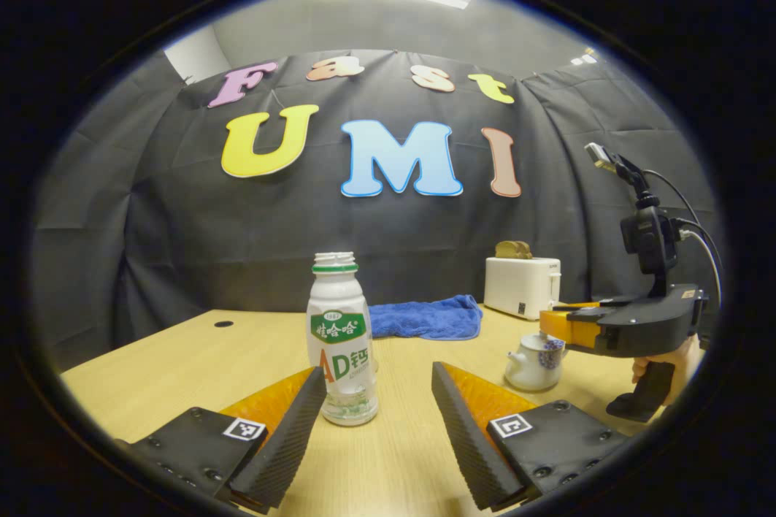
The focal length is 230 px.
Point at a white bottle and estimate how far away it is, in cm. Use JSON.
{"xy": [341, 343], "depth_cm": 18.9}
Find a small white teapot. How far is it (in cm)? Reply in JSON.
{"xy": [532, 361], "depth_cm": 22.4}
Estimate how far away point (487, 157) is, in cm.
68.1
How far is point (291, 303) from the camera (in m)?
0.70
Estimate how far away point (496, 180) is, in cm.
68.7
